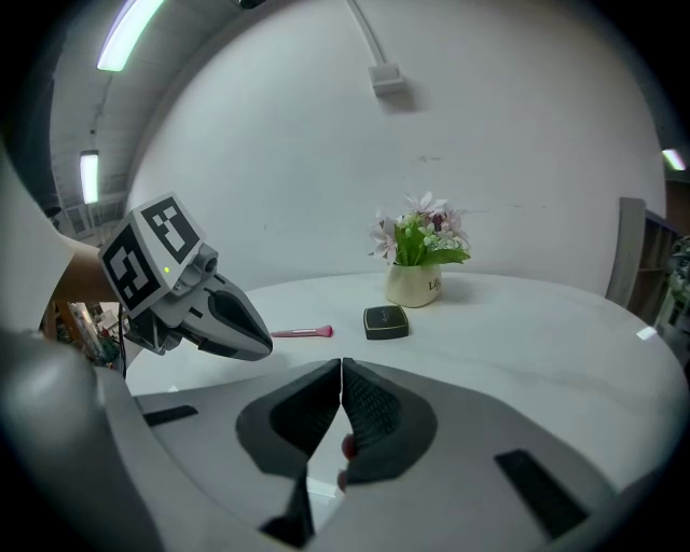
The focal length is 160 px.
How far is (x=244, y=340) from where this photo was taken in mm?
146

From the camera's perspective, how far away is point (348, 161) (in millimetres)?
411

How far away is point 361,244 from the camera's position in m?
0.489

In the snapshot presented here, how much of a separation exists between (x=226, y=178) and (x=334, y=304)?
699 mm

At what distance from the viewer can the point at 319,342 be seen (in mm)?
238

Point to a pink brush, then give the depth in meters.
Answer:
(303, 333), 0.260 meters

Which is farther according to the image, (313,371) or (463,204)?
(463,204)

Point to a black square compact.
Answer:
[385, 322]

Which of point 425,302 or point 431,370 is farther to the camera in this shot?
point 425,302

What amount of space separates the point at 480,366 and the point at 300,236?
557 millimetres

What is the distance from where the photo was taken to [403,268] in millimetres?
273

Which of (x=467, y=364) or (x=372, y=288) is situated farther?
(x=372, y=288)

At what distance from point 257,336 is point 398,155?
507 mm

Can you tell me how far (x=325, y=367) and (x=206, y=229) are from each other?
953 mm

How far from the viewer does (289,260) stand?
58.7cm

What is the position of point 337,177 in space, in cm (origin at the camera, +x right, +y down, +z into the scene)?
(-1.8, -29.4, 43.6)

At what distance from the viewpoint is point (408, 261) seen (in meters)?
0.265

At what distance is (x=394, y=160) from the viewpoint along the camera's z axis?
0.377m

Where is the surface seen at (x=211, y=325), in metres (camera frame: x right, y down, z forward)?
(-0.124, 0.045, 0.125)
